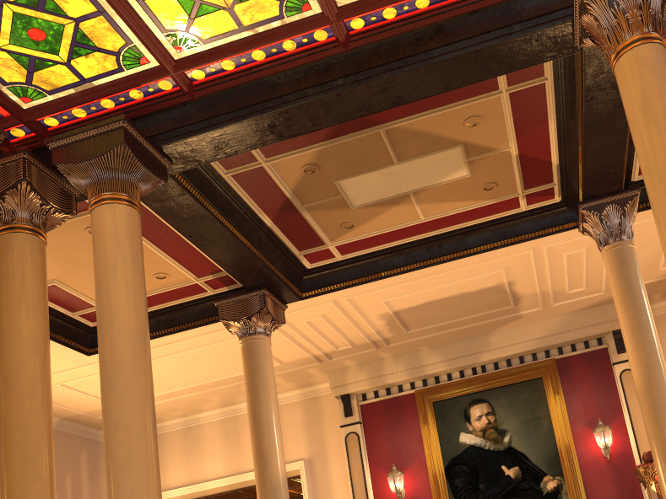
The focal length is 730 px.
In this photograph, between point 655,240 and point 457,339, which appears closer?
point 655,240

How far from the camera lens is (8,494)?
16.9 ft

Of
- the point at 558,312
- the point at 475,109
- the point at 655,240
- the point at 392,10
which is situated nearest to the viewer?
the point at 392,10

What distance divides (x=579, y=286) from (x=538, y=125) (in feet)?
15.4

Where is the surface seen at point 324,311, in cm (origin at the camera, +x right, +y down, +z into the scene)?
(-12, 88, 1071)

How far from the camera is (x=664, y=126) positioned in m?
4.69

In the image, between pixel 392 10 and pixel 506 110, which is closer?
pixel 392 10

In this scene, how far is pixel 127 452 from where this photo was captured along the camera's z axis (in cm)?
501

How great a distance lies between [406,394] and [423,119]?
23.2 feet

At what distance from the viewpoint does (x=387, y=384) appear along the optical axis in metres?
12.9

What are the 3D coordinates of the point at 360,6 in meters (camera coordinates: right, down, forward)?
(0.19, -1.66, 5.64)

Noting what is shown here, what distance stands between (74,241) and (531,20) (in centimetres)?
493

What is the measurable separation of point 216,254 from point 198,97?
2.10 m

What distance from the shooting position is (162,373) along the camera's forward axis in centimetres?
1209

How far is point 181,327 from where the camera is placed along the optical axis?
31.5 feet

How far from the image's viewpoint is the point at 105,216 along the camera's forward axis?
19.2 ft

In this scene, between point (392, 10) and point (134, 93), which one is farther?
point (134, 93)

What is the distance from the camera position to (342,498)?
12.7 meters

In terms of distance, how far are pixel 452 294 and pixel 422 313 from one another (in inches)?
28.5

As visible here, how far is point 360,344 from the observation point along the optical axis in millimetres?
12113

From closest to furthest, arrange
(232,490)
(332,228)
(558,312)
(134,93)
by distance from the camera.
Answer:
(134,93) → (332,228) → (558,312) → (232,490)

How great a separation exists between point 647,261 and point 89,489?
10.4 m

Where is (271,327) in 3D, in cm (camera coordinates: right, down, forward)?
(-73, 93, 890)
